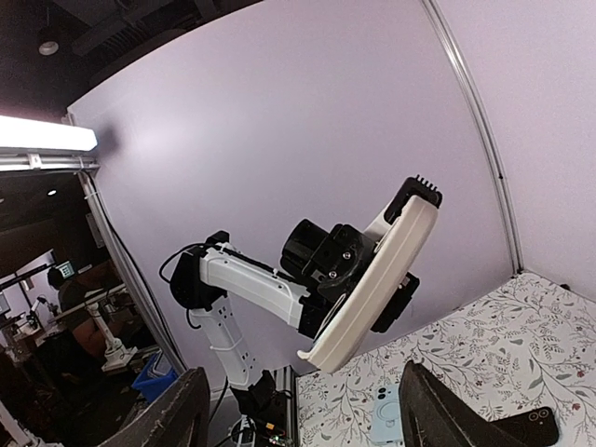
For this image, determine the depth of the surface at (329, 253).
0.303 m
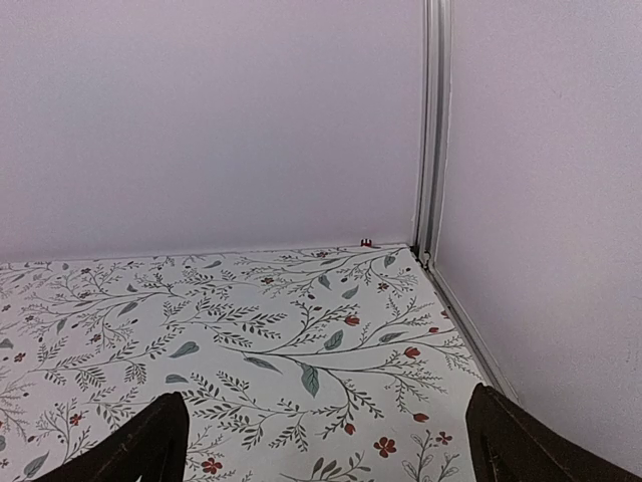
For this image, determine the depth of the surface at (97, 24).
0.348 m
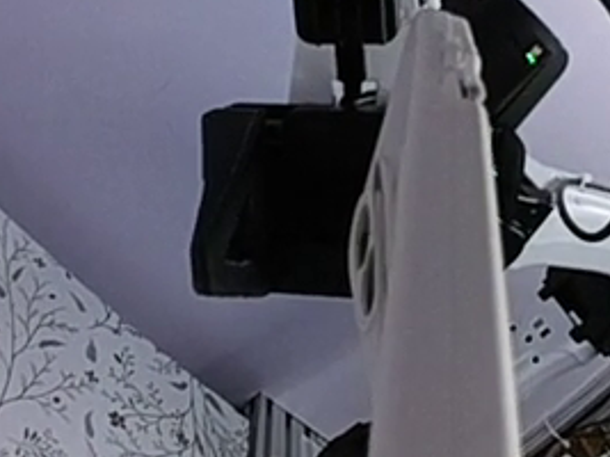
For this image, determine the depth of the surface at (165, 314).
0.846 m
